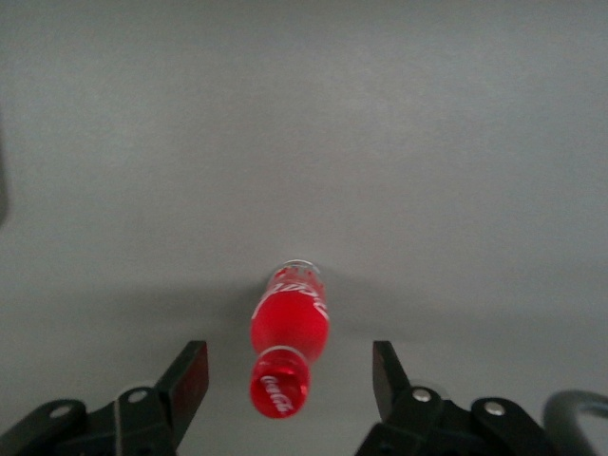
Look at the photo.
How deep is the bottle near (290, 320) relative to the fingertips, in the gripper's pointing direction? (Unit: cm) 5.5cm
